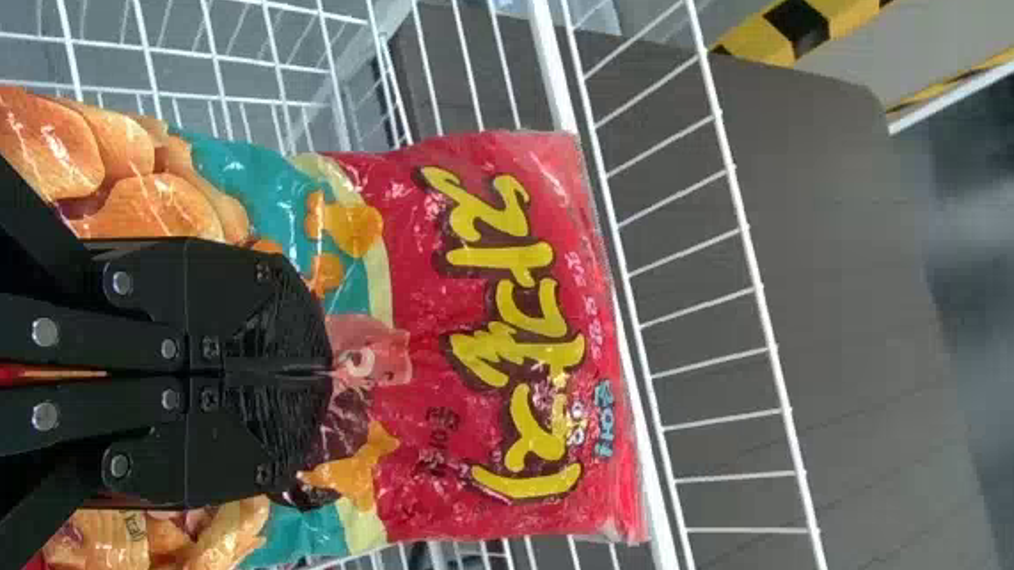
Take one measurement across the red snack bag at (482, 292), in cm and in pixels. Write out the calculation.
Real size ≈ 15.0 cm
Edges: (463, 135), (513, 535)
Size in pixels = √((513 - 463)² + (535 - 135)²) = 403 px
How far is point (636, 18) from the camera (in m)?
1.645
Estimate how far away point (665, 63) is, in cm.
72.6
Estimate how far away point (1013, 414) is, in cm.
298.2
